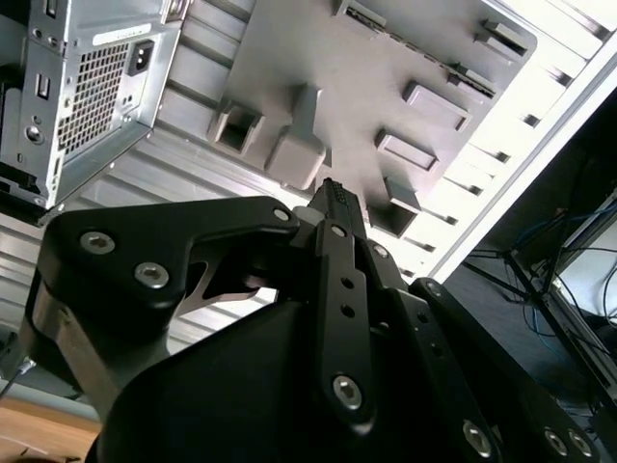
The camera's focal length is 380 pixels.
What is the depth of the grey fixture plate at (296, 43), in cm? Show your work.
True size ≈ 21.5 cm
Edge pixels: (247, 26), (471, 133)
Size in pixels = √((471 − 247)² + (133 − 26)²) = 248 px
Distance from the camera = focal length × true size ÷ size in pixels = 380 × 21.5 ÷ 248 = 32.9 cm
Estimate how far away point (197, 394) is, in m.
0.060
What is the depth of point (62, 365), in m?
0.086
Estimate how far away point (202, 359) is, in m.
0.067
